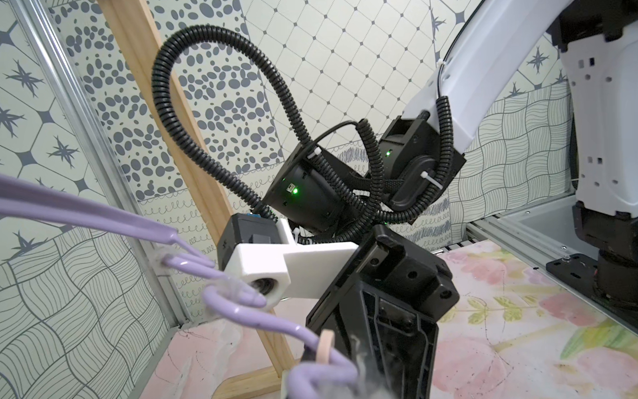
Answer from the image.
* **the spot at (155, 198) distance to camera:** 59 centimetres
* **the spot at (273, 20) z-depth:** 51 centimetres
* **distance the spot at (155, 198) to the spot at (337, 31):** 48 centimetres
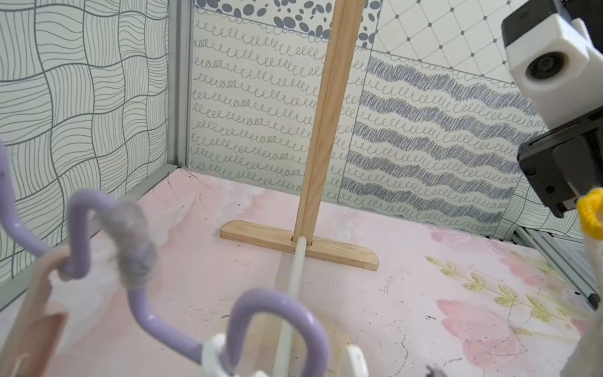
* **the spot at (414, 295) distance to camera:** 44 centimetres
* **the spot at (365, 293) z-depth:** 43 centimetres
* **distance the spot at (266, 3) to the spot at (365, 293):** 48 centimetres
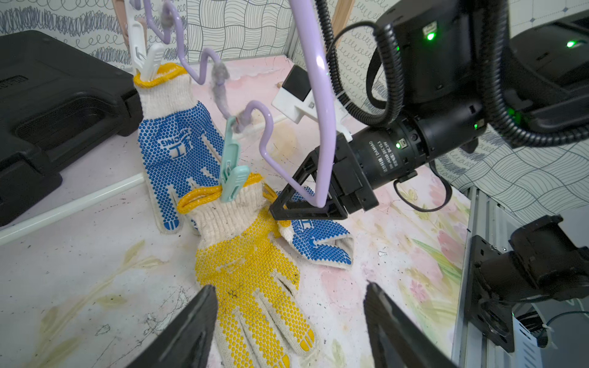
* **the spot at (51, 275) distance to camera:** 20 centimetres
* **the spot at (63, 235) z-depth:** 22 centimetres
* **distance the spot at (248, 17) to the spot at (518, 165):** 79 centimetres
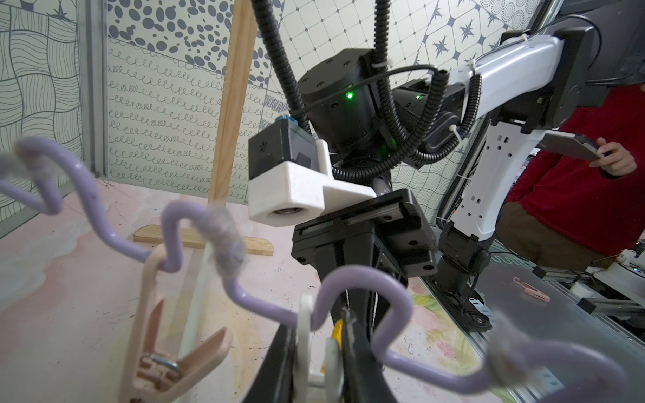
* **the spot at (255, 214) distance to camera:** 12 centimetres
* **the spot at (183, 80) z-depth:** 51 centimetres
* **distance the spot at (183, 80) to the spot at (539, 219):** 146 centimetres
